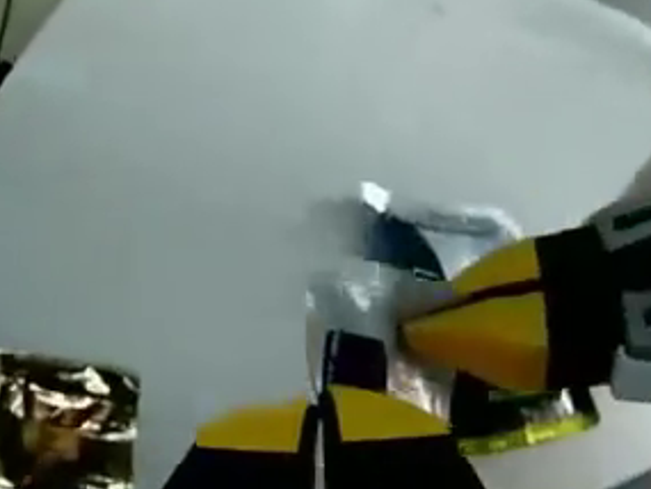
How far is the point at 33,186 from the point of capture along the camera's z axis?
22.2cm

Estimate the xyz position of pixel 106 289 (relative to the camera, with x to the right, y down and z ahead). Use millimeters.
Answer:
(-97, 22, 201)

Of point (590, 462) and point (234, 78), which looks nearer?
point (590, 462)

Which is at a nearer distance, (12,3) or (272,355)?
(272,355)

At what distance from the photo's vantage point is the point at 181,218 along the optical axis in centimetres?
23.9

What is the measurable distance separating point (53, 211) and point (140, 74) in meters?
0.139

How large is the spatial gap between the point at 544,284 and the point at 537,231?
194mm

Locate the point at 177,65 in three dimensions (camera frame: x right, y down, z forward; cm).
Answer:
(-11.0, -13.0, 32.8)

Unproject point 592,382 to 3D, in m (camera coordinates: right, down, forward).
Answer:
(0.075, 0.042, 0.120)

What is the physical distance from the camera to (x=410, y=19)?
517mm

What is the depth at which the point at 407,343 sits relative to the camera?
15.1 centimetres

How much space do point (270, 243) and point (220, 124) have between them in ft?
0.321

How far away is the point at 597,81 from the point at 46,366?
0.715m

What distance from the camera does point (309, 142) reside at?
1.010 feet

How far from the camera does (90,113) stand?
10.59 inches

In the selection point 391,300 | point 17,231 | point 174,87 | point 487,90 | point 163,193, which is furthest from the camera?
point 487,90

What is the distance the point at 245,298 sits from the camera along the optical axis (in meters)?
0.220

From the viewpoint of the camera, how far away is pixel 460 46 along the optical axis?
504 millimetres

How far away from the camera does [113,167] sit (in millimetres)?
247

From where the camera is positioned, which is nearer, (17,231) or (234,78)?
(17,231)

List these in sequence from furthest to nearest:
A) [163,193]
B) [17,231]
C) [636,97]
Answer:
1. [636,97]
2. [163,193]
3. [17,231]

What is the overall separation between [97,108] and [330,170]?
15.4 centimetres

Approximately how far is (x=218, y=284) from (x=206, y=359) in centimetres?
4.0
